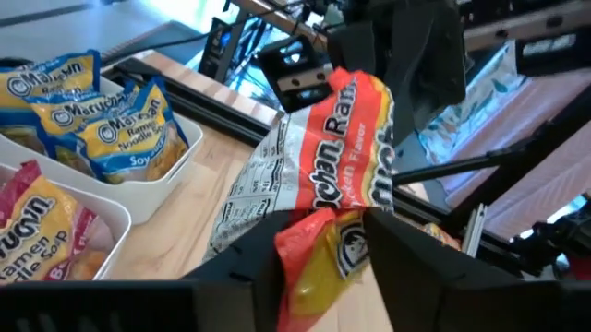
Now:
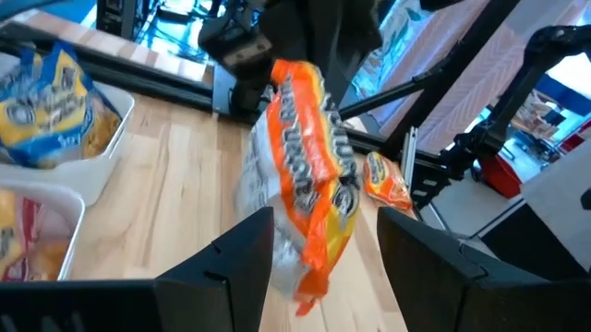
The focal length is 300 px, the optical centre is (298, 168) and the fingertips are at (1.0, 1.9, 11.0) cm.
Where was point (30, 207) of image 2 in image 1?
[87, 216]
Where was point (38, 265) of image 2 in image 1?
[77, 271]
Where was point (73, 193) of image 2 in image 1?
[125, 209]
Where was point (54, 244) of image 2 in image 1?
[97, 255]
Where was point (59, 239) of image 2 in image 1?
[102, 250]
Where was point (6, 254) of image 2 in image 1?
[54, 255]
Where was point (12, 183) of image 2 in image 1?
[78, 192]
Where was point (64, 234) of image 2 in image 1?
[107, 246]
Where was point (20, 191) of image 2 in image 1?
[82, 200]
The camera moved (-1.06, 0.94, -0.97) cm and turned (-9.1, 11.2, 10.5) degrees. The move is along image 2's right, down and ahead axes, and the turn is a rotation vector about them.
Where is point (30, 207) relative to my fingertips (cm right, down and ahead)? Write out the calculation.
Same point in image 1: (87, 216)
Lens distortion: small
With the camera's turn undone = (87, 216) rotated by (9.1, -11.2, -10.5) degrees = (2, 221)
Shift in x = 2 - 30 = -28 px
Pixels from centre = 2 - 298 = -296 px
Depth = (focal length · move right - pixels from centre · move ahead) / shift = (300 · (-1.06) - (-296) · (-0.97)) / (-28) = (-318 - 287.12) / (-28) = -605.12 / (-28) = 21.6 cm
Right of the camera ≈ -19.6 cm
Down from the camera ≈ 2.8 cm
Offset = (right, down, depth) - fingertips = (-19.6, 2.8, 21.6) - (1.0, 1.9, 11.0) = (-20.6, 0.9, 10.6) cm
Between the fingers? no
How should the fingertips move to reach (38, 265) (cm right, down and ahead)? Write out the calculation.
Same point in image 1: (77, 271)
Lens distortion: small
With the camera's turn undone = (77, 271) rotated by (9.1, -11.2, -10.5) degrees = (10, 281)
Shift in x = 10 - 38 = -28 px
Pixels from centre = 10 - 298 = -288 px
Depth = (focal length · move right - pixels from centre · move ahead) / shift = (300 · (-1.06) - (-288) · (-0.97)) / (-28) = (-318 - 279.36) / (-28) = -597.36 / (-28) = 21.3 cm
Right of the camera ≈ -18.7 cm
Down from the camera ≈ 7.0 cm
Offset = (right, down, depth) - fingertips = (-18.7, 7.0, 21.3) - (1.0, 1.9, 11.0) = (-19.7, 5.1, 10.3) cm
Between the fingers? no
